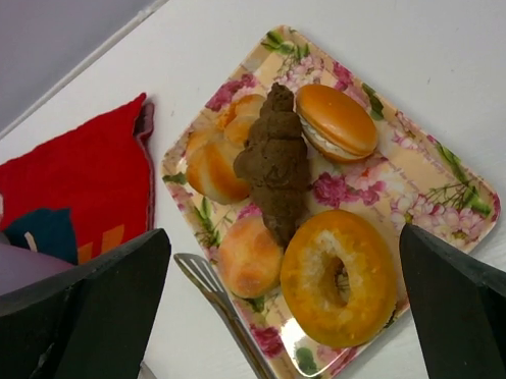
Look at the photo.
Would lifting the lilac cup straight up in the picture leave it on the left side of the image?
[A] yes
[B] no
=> A
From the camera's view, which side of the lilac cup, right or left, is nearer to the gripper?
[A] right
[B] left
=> A
